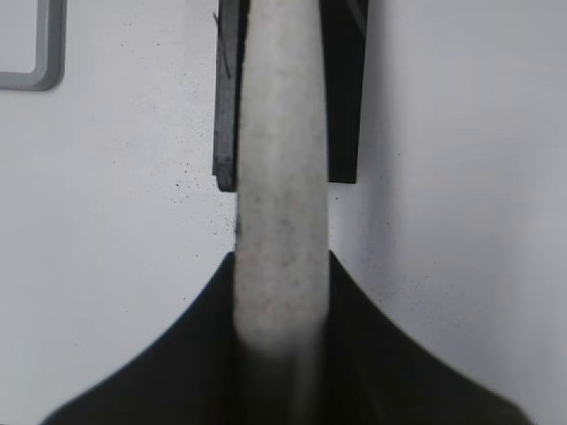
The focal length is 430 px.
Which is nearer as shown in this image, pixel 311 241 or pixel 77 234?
pixel 311 241

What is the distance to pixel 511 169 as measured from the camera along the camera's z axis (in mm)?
231

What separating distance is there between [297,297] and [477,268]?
0.19 metres

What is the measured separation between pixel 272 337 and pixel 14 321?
24.1cm

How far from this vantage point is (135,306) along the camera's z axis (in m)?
0.25

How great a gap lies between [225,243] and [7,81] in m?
0.15

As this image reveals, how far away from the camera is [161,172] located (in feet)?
0.80

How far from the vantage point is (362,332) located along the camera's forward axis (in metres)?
0.08

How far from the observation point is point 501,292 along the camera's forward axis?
23.7 centimetres

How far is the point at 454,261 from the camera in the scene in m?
0.24

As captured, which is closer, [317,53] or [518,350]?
[317,53]

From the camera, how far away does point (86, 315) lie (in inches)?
10.02

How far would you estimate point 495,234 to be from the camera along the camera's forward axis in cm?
23.5

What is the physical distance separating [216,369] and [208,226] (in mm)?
180

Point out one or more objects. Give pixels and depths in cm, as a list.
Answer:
- black knife stand (341,88): 23.0 cm

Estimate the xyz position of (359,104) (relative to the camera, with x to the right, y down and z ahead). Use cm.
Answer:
(3.9, -4.9, 23.1)

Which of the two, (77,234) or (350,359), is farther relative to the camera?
(77,234)

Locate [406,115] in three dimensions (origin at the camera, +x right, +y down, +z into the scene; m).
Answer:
(0.064, -0.043, 0.233)
